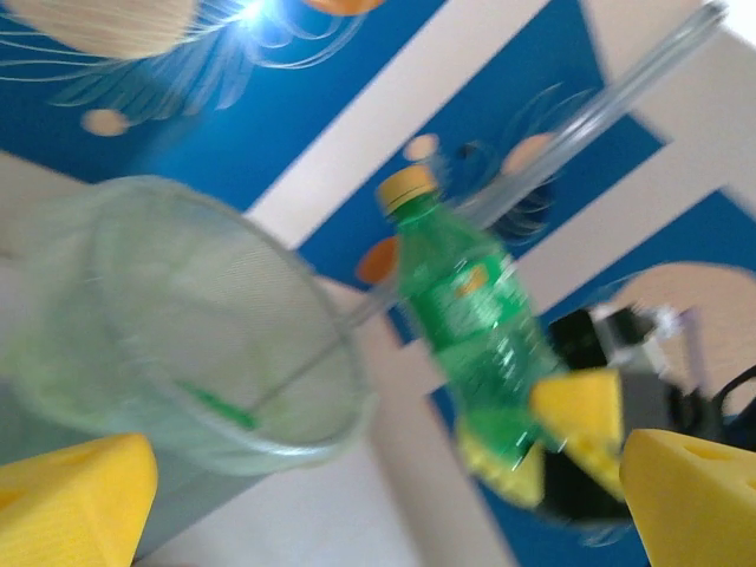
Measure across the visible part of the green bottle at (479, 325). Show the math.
Physical size ~ 15.3 cm
Opposite edges: (403, 170), (536, 440)
Size in pixels = sqrt((536 - 403)**2 + (440 - 170)**2) = 301 px
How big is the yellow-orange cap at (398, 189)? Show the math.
Physical size ~ 3.1 cm
Opposite edges: (379, 199), (431, 173)
Size in pixels = sqrt((431 - 379)**2 + (199 - 173)**2) = 58 px
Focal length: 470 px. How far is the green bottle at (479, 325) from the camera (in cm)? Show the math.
Distance from the camera = focal length * physical size / size in pixels = 470 * 15.3 / 301 = 23.9 cm
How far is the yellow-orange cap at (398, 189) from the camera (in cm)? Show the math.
Distance from the camera = focal length * physical size / size in pixels = 470 * 3.1 / 58 = 25.1 cm
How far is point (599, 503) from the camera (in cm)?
24.6
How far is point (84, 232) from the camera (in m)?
0.294
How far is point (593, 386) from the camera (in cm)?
20.4
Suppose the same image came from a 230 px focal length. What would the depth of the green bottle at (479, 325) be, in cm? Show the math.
Distance from the camera = focal length * physical size / size in pixels = 230 * 15.3 / 301 = 11.7 cm
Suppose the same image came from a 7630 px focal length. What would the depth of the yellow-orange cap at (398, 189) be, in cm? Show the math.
Distance from the camera = focal length * physical size / size in pixels = 7630 * 3.1 / 58 = 407.8 cm
